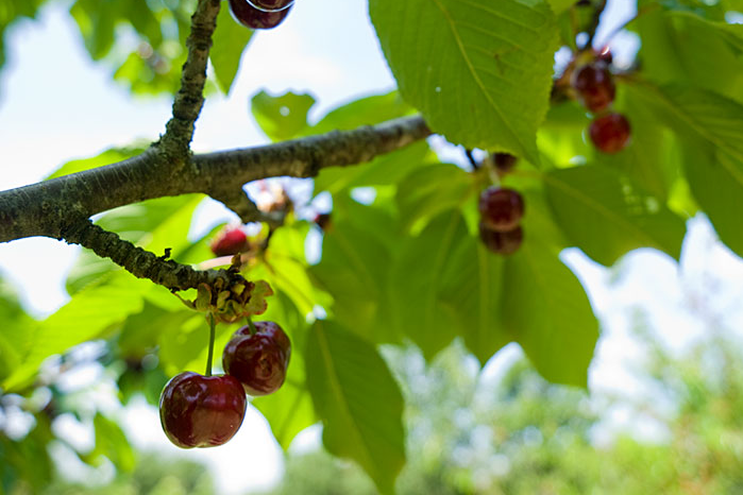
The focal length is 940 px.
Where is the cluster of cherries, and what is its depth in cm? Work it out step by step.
Pixel: (240, 377)
Edge pixels: (193, 447), (249, 239)
Span in the image = sqrt((249 - 193)^2 + (447 - 239)^2) = 215 px
Actual span: about 5.5 cm
Depth = focal length * actual span / span in the image = 940 * 5.5 / 215 = 24.0 cm
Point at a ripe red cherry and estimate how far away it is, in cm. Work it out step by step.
Pixel: (201, 409)
Edge pixels: (159, 416), (246, 402)
Span in the image = sqrt((246 - 159)^2 + (416 - 402)^2) = 88 px
Actual span: about 2.2 cm
Depth = focal length * actual span / span in the image = 940 * 2.2 / 88 = 23.5 cm
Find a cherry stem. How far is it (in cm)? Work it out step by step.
Pixel: (210, 345)
Edge pixels: (208, 375), (212, 314)
Span in the image = sqrt((212 - 208)^2 + (375 - 314)^2) = 61 px
Actual span: about 1.6 cm
Depth = focal length * actual span / span in the image = 940 * 1.6 / 61 = 24.7 cm
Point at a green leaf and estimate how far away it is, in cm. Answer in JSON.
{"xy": [462, 31], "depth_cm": 28.1}
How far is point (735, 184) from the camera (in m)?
0.355
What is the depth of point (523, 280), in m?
0.383
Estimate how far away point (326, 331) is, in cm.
33.1
